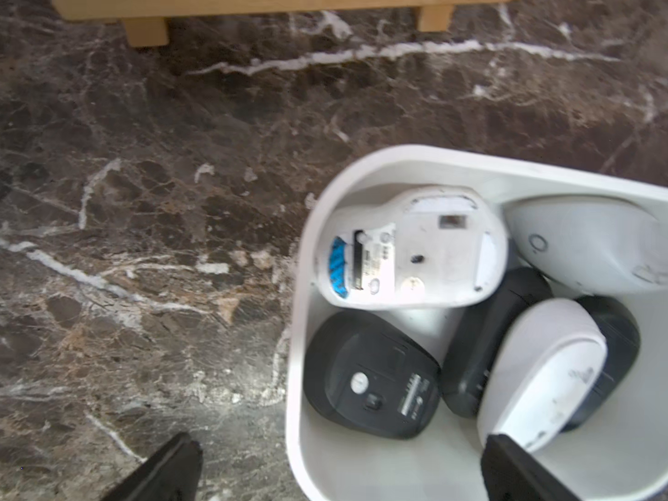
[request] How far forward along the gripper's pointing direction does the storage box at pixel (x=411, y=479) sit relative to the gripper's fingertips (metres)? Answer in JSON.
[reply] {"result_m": 0.036}
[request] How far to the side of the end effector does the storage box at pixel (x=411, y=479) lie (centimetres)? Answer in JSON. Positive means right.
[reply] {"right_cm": 3.6}
